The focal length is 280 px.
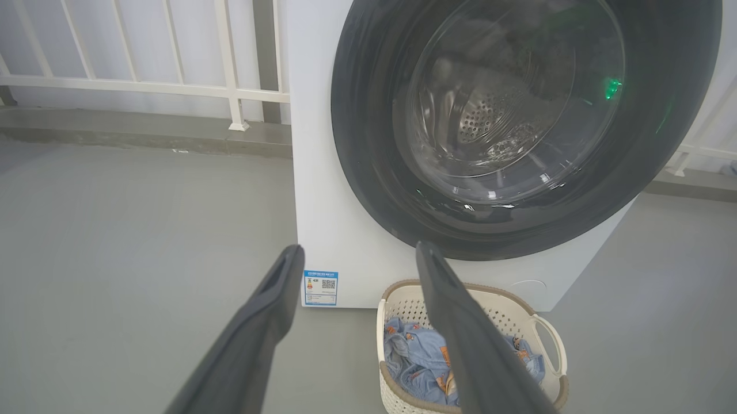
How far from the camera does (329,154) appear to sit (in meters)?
0.400

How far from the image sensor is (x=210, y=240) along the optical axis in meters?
0.753

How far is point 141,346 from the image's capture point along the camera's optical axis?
20.06 inches

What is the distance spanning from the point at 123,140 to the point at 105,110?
0.247 m

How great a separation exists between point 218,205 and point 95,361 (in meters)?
0.483

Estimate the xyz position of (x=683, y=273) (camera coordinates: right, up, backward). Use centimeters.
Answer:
(96.7, -23.2, -81.6)

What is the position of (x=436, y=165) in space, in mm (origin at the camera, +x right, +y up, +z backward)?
(109, 51, -448)

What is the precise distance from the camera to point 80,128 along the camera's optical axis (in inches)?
40.79

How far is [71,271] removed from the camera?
2.037 feet

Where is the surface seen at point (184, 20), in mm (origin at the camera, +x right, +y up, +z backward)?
(-627, 613, -952)

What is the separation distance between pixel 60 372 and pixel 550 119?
91.0cm

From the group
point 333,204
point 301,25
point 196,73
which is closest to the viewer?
point 301,25

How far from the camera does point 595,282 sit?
75.9cm

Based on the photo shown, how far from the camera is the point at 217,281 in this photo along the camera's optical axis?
649mm

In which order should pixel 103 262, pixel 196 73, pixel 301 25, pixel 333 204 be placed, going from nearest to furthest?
pixel 301 25 → pixel 333 204 → pixel 103 262 → pixel 196 73

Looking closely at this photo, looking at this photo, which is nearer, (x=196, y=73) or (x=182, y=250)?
(x=182, y=250)

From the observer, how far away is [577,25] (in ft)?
1.099

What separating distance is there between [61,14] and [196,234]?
886 millimetres

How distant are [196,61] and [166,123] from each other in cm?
30.3

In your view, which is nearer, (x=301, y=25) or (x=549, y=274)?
(x=301, y=25)

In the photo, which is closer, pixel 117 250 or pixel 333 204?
pixel 333 204

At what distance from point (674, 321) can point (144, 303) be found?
1240 mm

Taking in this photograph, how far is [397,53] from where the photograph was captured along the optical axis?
32.0 centimetres
